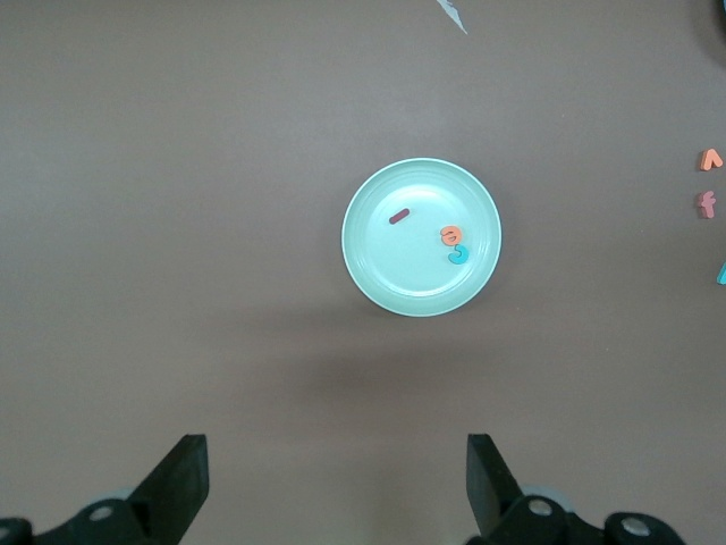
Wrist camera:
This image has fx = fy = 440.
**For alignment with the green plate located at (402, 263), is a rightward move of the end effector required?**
yes

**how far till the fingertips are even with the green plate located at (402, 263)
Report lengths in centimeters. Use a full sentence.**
In the gripper's forward direction, the gap from the tips to the green plate located at (402, 263) measures 41.1 cm.

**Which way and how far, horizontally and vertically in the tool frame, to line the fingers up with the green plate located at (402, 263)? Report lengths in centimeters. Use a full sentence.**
Aligning the claw with the green plate located at (402, 263) in the gripper's frame takes 5.6 cm right and 4.4 cm up.

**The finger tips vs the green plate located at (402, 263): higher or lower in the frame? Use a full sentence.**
The finger tips are lower in the frame.

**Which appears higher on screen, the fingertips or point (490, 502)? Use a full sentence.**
The fingertips are higher in the image.

